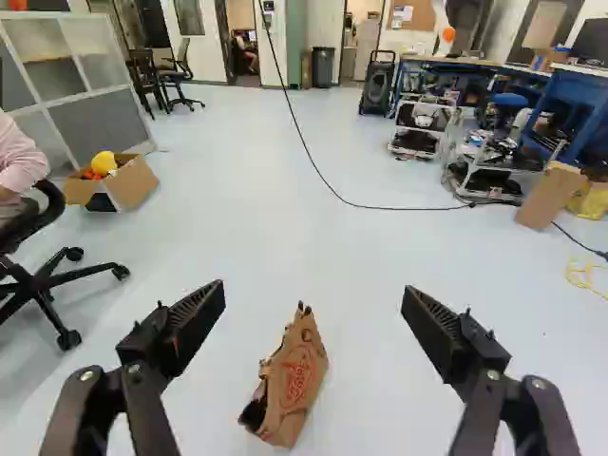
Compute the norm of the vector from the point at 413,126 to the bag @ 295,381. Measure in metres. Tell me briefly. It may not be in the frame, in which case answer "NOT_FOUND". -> Somewhere around 2.68m.
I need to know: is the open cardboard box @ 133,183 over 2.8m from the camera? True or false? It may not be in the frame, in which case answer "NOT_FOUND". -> false
